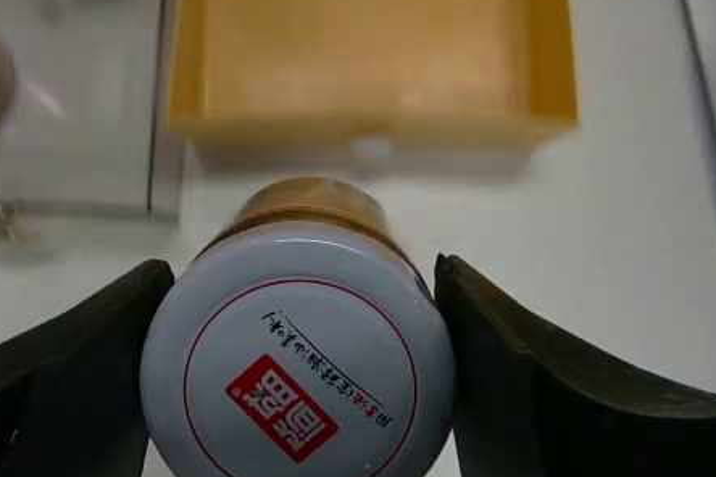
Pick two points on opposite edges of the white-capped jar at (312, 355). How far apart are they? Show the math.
True size: about 5.8 cm
Edge pixels: (157, 446), (428, 289)
Apparent size = sqrt((428 - 157)^2 + (446 - 289)^2) = 313 px
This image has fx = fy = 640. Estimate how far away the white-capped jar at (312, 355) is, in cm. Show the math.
Depth = focal length * true size / apparent size = 640 * 5.8 / 313 = 11.9 cm
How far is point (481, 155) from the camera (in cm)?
34.1
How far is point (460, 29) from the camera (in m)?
0.348
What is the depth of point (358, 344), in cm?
11.4
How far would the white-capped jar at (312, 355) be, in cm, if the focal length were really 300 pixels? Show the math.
Depth = focal length * true size / apparent size = 300 * 5.8 / 313 = 5.6 cm
